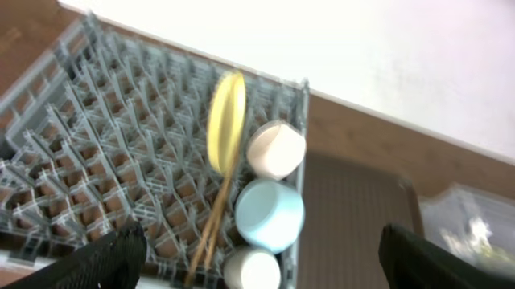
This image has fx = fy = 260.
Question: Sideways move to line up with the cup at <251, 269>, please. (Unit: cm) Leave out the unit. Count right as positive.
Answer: -1.1

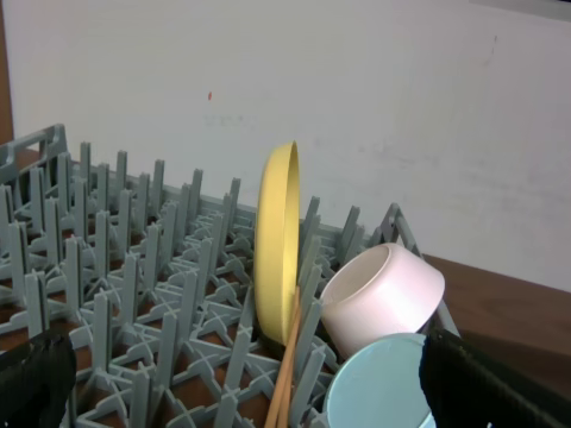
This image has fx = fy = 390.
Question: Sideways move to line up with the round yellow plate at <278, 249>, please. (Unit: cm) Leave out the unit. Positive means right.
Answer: +2.5

